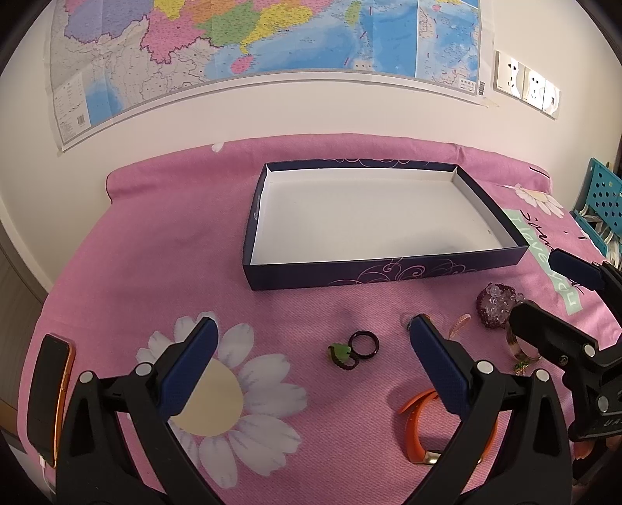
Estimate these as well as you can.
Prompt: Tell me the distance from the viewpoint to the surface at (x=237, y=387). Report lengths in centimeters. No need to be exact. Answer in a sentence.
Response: The z-distance from the camera to the surface at (x=237, y=387) is 14 centimeters.

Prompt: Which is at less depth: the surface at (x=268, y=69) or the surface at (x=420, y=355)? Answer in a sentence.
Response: For the surface at (x=268, y=69) versus the surface at (x=420, y=355), closer to the camera is the surface at (x=420, y=355).

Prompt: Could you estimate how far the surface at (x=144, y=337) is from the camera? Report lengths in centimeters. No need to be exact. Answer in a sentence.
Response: Measured from the camera, the surface at (x=144, y=337) is 16 centimeters away.

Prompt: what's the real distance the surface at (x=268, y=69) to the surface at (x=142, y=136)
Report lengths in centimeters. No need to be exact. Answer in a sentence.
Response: The vector from the surface at (x=268, y=69) to the surface at (x=142, y=136) has a length of 27 centimeters.

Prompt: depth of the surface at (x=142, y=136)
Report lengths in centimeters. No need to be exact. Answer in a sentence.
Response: The distance between the lens and the surface at (x=142, y=136) is 33 centimeters.

